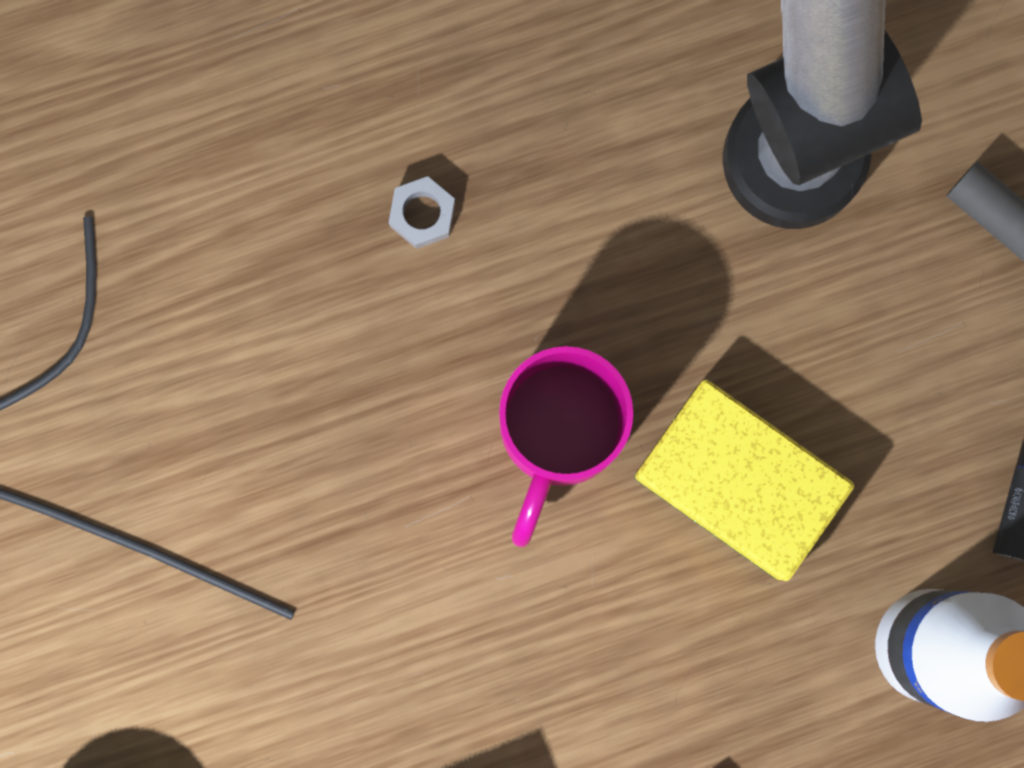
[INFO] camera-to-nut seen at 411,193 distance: 125 cm
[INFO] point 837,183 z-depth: 123 cm
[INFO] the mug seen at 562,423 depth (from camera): 125 cm
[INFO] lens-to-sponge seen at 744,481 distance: 121 cm
